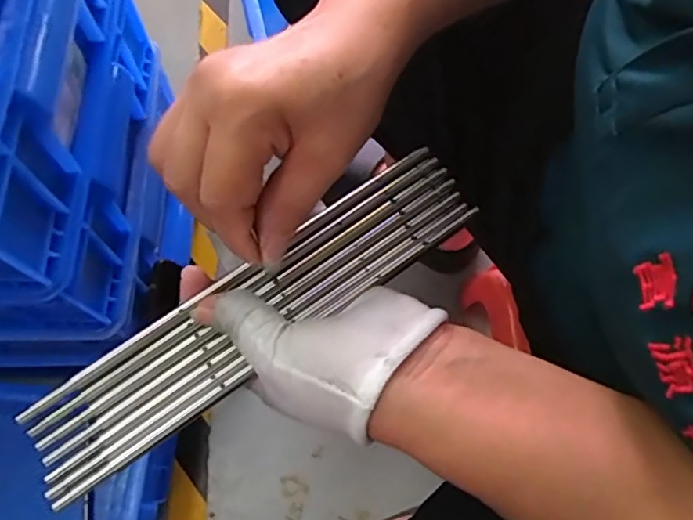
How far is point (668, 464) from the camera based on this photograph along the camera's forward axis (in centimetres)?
23.0

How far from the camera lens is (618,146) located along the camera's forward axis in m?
0.213

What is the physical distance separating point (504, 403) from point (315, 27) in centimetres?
18.0

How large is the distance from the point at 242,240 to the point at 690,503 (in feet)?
0.680

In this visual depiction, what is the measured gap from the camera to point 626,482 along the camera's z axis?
0.744ft

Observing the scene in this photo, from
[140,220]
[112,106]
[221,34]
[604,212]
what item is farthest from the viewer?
[221,34]

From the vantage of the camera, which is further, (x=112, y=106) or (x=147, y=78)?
(x=147, y=78)

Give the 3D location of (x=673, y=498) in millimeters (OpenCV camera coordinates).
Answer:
(125, 91, 222)

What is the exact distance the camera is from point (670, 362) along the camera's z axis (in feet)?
0.608

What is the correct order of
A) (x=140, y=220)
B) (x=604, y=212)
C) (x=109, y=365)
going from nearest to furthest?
(x=604, y=212)
(x=109, y=365)
(x=140, y=220)

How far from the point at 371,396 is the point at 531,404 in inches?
2.69

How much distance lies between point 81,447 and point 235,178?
0.495 feet

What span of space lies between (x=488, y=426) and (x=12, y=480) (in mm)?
599

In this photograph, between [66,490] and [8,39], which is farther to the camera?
[8,39]

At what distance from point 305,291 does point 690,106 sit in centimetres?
19.2

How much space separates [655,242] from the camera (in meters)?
0.191

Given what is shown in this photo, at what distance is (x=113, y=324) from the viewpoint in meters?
0.474

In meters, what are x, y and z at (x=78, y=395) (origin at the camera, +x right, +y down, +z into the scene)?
(-0.130, 0.066, 0.281)

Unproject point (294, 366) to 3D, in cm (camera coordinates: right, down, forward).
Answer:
(-2.2, 4.6, 25.0)

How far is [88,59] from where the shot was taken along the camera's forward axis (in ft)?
1.456

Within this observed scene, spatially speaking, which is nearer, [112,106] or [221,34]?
[112,106]

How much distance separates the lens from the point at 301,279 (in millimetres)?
310

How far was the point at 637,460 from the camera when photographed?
9.13 inches
